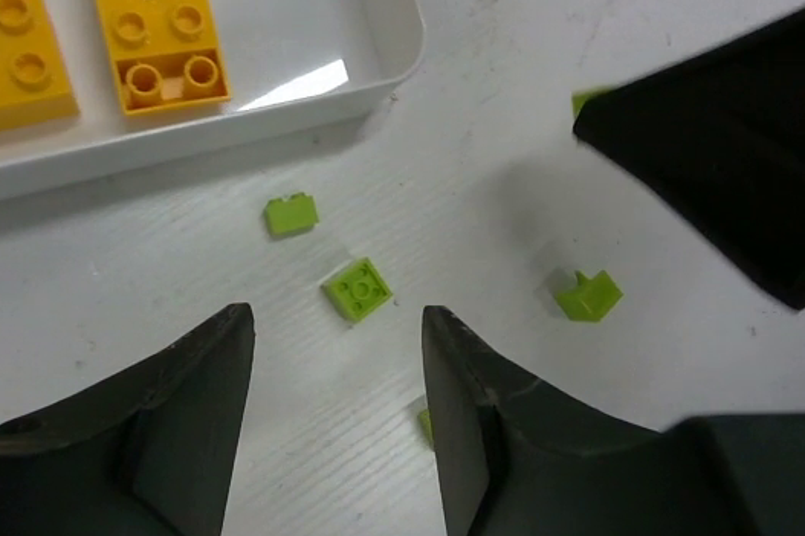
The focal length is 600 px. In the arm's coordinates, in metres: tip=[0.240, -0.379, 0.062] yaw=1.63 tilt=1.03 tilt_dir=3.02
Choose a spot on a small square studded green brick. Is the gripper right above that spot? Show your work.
Small square studded green brick: at (356, 290)
Where the gripper would land: (304, 318)
Offset right in the picture ≈ 0.016 m
Offset up in the picture ≈ 0.009 m
Picture right, in the arm's axes = (cos(yaw), sin(yaw)) = (cos(1.63), sin(1.63)) = (-0.059, 0.998)
Picture up, in the arm's axes = (-sin(yaw), cos(yaw)) = (-0.998, -0.059)
Move = offset right × picture right + offset up × picture up = 0.016 × (-0.059, 0.998) + 0.009 × (-0.998, -0.059) = (-0.010, 0.015) m
Target = tip + move = (0.240, -0.379) + (-0.010, 0.015) = (0.230, -0.364) m
Length of the move = √((-0.010)² + 0.015²) = 0.018 m
Lined up (within 0.02 m)? 0.018 < 0.02, so yes
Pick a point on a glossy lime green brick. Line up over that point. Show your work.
Glossy lime green brick: at (598, 293)
Where the gripper would land: (304, 318)
Offset right in the picture ≈ 0.108 m
Offset up in the picture ≈ 0.009 m
Picture right, in the arm's axes = (cos(yaw), sin(yaw)) = (cos(1.63), sin(1.63)) = (-0.059, 0.998)
Picture up, in the arm's axes = (-sin(yaw), cos(yaw)) = (-0.998, -0.059)
Move = offset right × picture right + offset up × picture up = 0.108 × (-0.059, 0.998) + 0.009 × (-0.998, -0.059) = (-0.015, 0.107) m
Target = tip + move = (0.240, -0.379) + (-0.015, 0.107) = (0.225, -0.272) m
Length of the move = √((-0.015)² + 0.107²) = 0.108 m
Already lined up (within 0.02 m)? 0.108 ≥ 0.02, so no
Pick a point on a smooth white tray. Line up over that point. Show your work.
Smooth white tray: at (315, 11)
Where the gripper would land: (304, 318)
Offset right in the picture ≈ 0.001 m
Offset up in the picture ≈ 0.107 m
Picture right, in the arm's axes = (cos(yaw), sin(yaw)) = (cos(1.63), sin(1.63)) = (-0.059, 0.998)
Picture up, in the arm's axes = (-sin(yaw), cos(yaw)) = (-0.998, -0.059)
Move = offset right × picture right + offset up × picture up = 0.001 × (-0.059, 0.998) + 0.107 × (-0.998, -0.059) = (-0.107, -0.005) m
Target = tip + move = (0.240, -0.379) + (-0.107, -0.005) = (0.133, -0.384) m
Length of the move = √((-0.107)² + (-0.005)²) = 0.107 m
Already lined up (within 0.02 m)? 0.107 ≥ 0.02, so no
